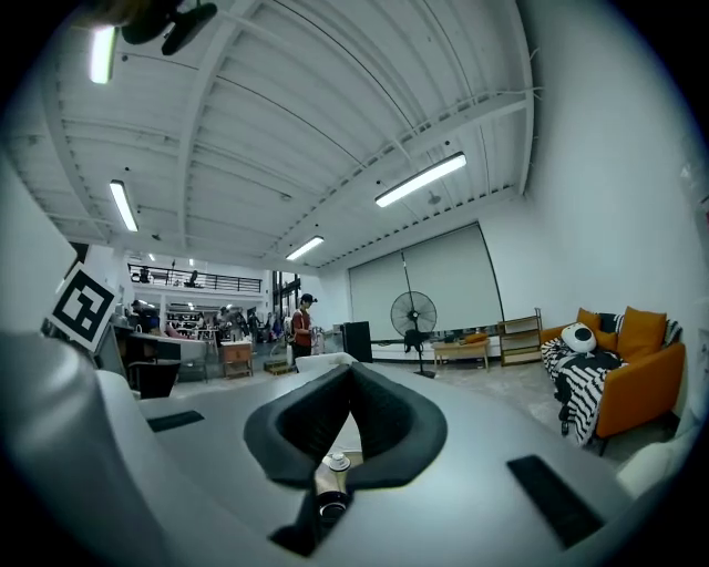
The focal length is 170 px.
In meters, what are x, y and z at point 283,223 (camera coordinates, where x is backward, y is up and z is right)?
(-2.748, 1.013, -1.225)

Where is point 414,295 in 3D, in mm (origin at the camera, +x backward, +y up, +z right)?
(-2568, -237, 999)

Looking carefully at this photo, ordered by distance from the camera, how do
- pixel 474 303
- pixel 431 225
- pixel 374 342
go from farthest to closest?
pixel 374 342, pixel 431 225, pixel 474 303

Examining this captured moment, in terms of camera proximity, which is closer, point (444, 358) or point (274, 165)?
point (274, 165)

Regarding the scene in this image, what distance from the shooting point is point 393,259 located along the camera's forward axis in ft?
12.626

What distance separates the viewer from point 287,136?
1.291 meters

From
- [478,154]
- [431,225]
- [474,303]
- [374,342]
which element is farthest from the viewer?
[374,342]

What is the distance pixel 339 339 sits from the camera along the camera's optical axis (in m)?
3.926

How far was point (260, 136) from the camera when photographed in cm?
121.2

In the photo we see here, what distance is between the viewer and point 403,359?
318.5 cm

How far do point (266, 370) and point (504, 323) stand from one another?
4.744 meters

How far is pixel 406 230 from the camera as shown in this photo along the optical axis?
3481mm

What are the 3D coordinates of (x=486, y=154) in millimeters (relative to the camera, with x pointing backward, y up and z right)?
(-1533, 1670, 1782)

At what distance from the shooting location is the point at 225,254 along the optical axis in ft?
10.935

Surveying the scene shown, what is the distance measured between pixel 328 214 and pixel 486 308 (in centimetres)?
315.8

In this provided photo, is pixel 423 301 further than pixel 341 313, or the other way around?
pixel 341 313

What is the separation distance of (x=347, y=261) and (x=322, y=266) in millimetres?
1034

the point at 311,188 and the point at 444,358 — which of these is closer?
the point at 311,188

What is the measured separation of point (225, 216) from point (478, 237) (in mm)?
4443

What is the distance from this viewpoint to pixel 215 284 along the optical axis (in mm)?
5861

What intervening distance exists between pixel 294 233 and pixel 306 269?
6.867 feet

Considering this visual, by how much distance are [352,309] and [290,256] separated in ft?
7.074

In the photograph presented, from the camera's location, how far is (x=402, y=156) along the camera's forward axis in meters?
1.537
